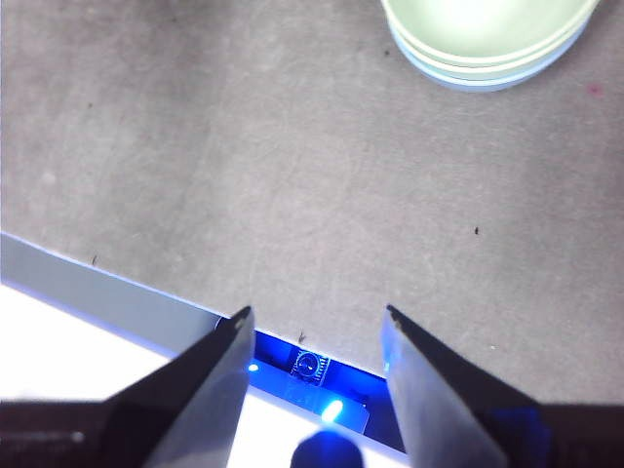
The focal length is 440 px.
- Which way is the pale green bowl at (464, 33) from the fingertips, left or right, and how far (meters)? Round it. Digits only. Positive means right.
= 0.12
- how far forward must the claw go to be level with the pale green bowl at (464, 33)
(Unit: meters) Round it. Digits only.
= 0.27
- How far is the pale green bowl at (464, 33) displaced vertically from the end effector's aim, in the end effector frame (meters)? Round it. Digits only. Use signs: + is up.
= 0.09
